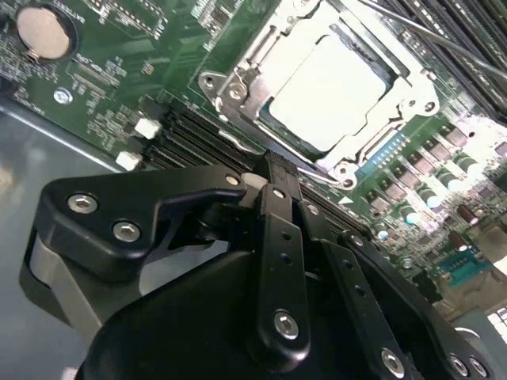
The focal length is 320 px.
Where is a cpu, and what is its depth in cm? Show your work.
Location: (329, 91)
Opposite edges: (298, 136), (360, 58)
Size in the image = √((360 - 298)² + (136 - 58)²) = 100 px
Real size ≈ 4.4 cm
Depth = focal length × real size / size in the image = 320 × 4.4 / 100 = 14.1 cm
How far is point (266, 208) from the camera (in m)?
0.110
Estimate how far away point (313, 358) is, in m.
0.067
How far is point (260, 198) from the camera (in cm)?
11.9
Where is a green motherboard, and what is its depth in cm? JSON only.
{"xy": [111, 70], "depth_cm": 14.4}
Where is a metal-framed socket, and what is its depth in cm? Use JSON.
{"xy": [238, 70], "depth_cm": 14.2}
